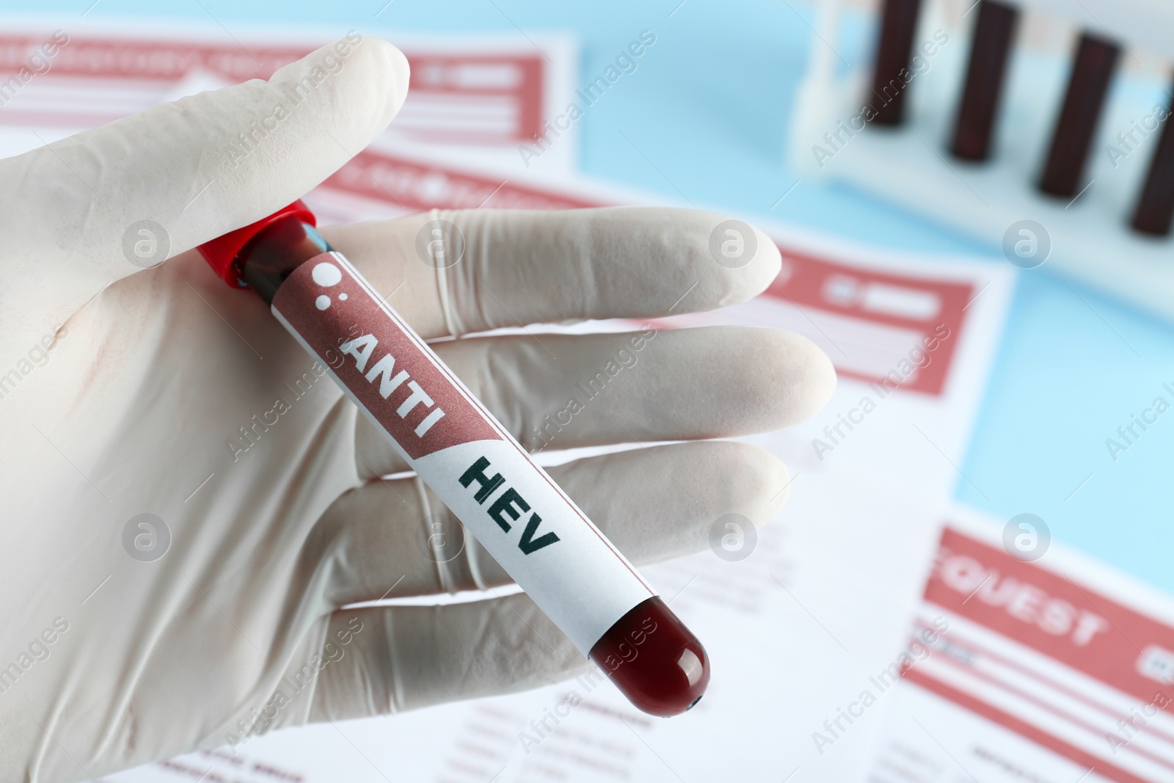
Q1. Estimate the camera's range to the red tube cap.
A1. Close to 23.4 cm.

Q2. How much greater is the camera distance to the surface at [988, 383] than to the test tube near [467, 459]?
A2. Around 9.1 cm, I think.

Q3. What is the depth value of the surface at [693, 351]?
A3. Roughly 24.9 cm.

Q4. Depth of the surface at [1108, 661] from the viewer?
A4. 27.1 cm from the camera.

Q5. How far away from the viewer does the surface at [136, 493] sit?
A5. About 24.6 cm.

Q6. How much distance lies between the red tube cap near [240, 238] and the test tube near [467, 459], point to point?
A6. I'd say 5.1 cm.

